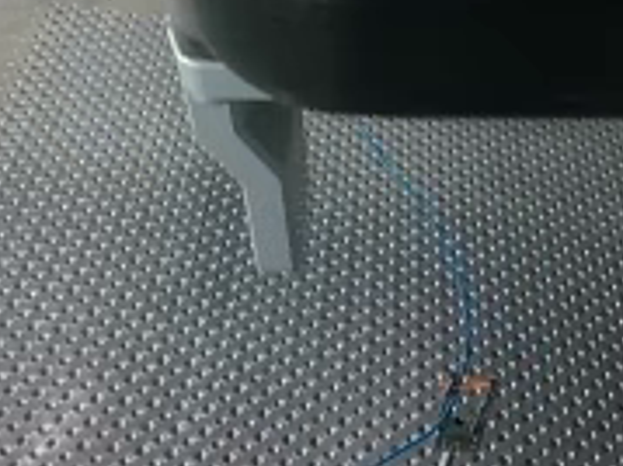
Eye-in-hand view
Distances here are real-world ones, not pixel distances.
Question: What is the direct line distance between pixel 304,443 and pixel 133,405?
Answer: 0.127 metres

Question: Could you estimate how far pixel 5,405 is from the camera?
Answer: 0.776 metres

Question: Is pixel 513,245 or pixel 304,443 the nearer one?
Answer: pixel 304,443

